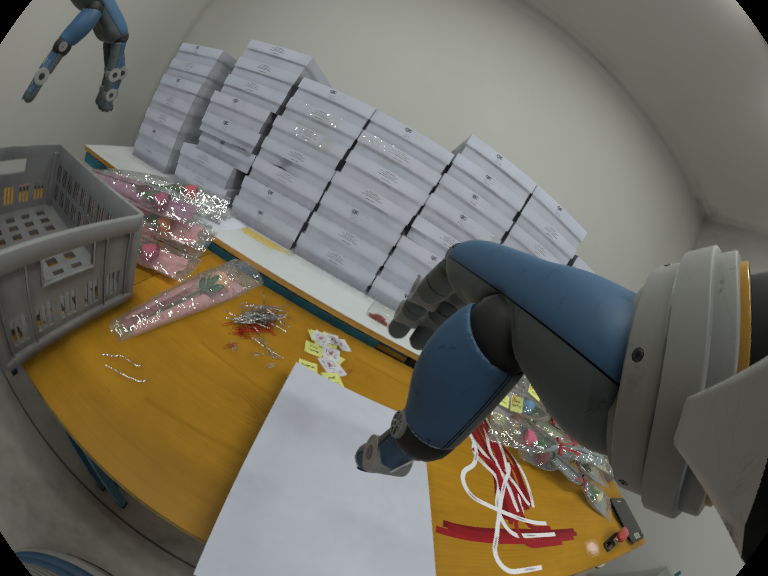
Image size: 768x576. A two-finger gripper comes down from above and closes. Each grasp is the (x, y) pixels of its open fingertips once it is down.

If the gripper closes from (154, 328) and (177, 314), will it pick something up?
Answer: No

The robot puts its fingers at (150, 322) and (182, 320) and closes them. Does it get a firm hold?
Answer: No

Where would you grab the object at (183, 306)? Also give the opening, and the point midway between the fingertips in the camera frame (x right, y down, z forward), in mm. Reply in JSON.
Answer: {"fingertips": [[155, 311], [178, 331]], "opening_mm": 65, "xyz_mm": [-383, 58, 374]}

